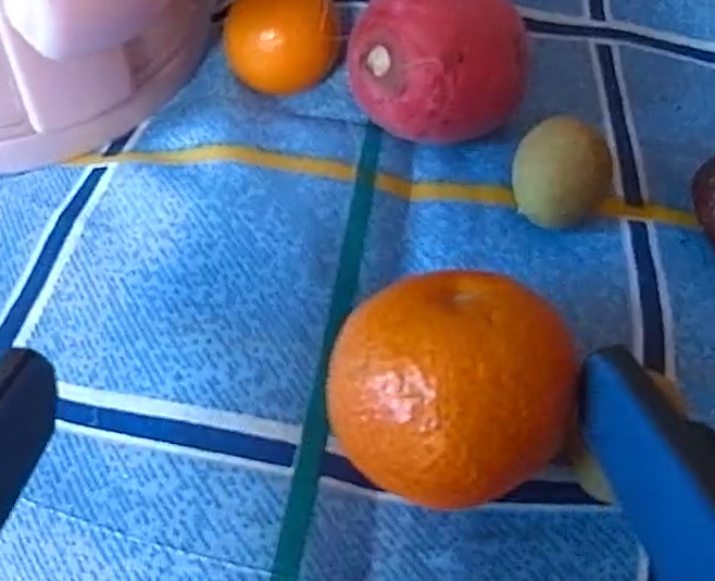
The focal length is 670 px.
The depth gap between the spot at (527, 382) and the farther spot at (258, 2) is 2.6 in.
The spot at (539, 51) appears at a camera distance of 8.3 in.
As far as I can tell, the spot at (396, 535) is 5.0 in from the camera.
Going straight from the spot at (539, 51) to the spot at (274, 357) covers 5.5 in.
